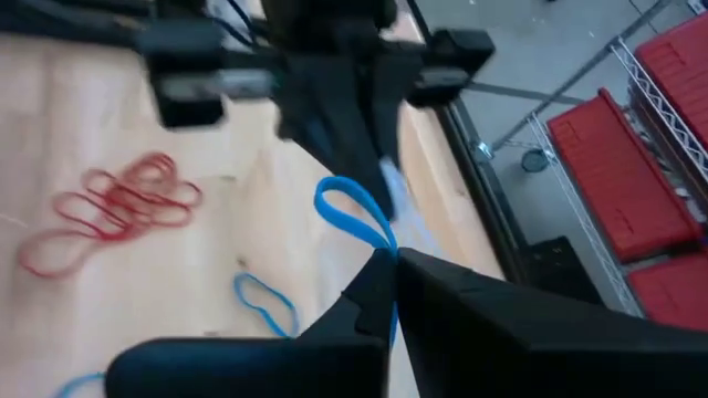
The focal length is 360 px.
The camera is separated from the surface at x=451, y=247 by 0.454m.
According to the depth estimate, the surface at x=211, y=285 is 0.325m from the camera.
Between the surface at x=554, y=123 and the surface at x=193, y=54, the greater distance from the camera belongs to the surface at x=554, y=123.
